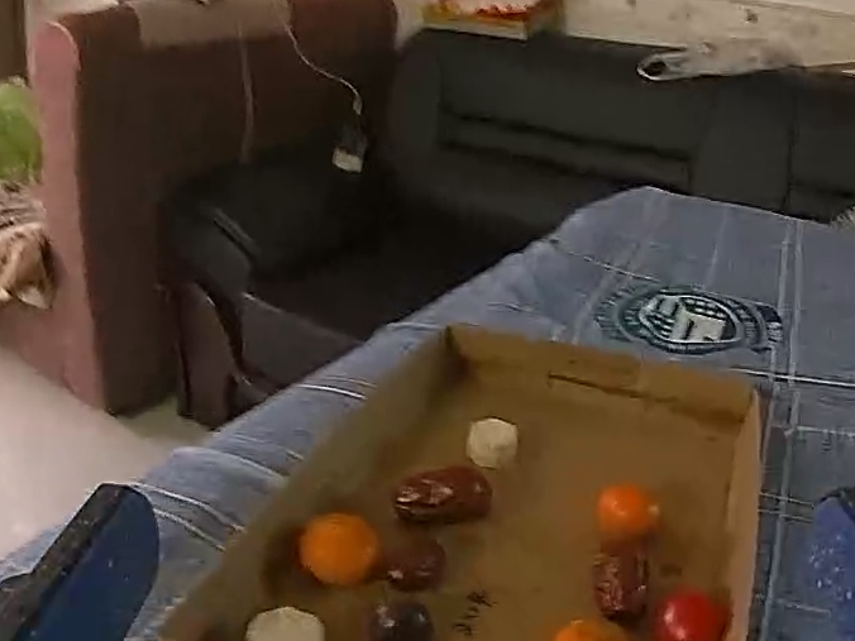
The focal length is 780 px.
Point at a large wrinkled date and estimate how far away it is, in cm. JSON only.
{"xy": [457, 493], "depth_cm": 36.1}
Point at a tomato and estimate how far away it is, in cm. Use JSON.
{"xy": [688, 618], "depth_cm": 28.8}
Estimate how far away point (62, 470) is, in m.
1.458
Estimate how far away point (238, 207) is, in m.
1.518
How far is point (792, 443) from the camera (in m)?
0.449
